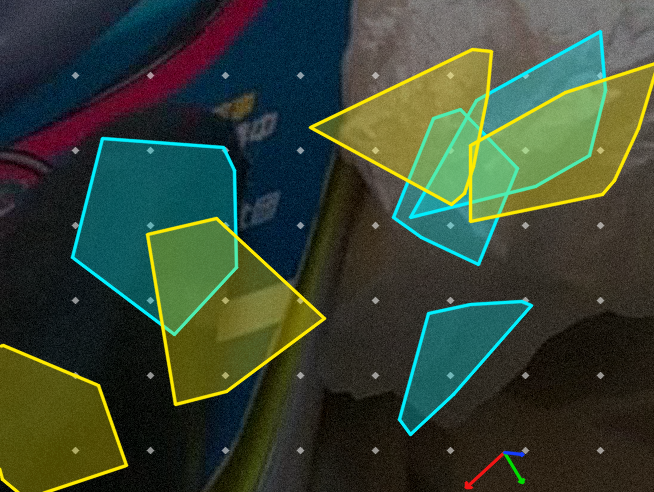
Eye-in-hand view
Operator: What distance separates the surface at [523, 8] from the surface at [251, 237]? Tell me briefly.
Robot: About 0.041 meters apart.
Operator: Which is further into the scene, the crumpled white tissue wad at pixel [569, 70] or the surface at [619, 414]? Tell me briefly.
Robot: The surface at [619, 414] is the more distant one.
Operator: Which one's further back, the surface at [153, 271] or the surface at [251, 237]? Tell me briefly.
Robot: The surface at [251, 237] is further away.
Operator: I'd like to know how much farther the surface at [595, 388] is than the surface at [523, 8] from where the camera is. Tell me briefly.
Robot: 0.033 meters more distance.
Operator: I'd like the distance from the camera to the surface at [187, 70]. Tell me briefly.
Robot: Estimated at 0.119 meters.
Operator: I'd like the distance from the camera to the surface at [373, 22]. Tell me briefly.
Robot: Estimated at 0.091 meters.
